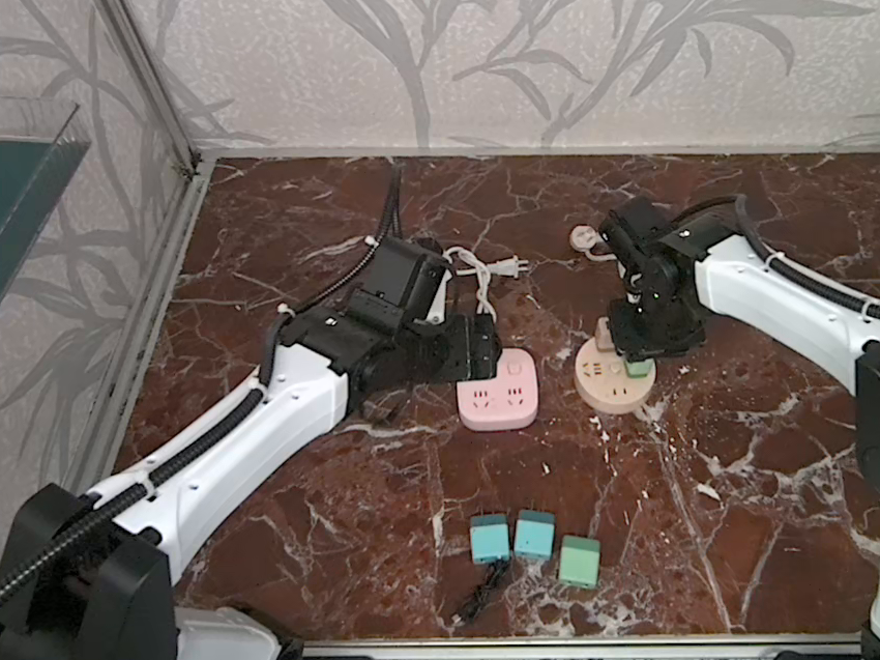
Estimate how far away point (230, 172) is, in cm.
122.6
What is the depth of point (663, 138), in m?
1.27
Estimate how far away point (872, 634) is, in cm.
66.7
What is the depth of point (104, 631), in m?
0.41
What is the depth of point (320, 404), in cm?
55.7
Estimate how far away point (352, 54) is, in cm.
114.1
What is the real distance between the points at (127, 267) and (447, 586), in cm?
66.4
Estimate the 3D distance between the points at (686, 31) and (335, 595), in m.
0.87
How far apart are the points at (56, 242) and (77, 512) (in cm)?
62.8
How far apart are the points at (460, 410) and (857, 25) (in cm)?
78.7
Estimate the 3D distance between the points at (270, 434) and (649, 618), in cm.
50.2
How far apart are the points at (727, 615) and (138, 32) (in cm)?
105.3
